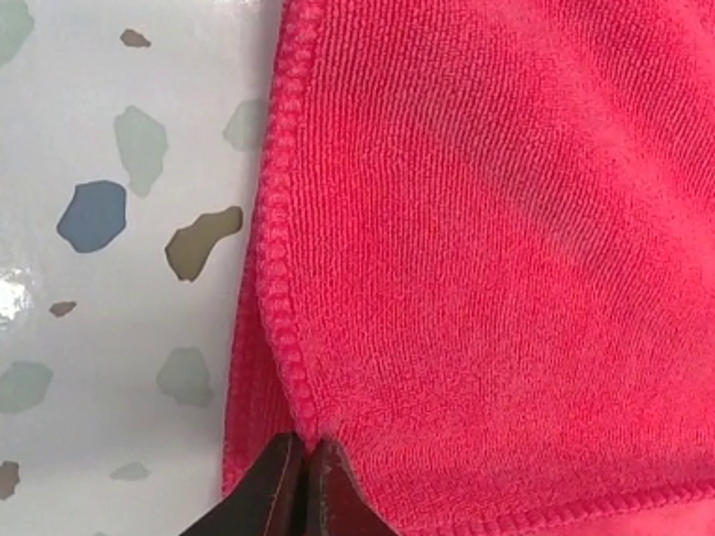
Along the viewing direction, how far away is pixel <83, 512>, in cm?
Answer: 16.4 cm.
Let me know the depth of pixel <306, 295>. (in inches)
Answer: 6.3 in.
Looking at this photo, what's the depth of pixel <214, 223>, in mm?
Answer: 154 mm.
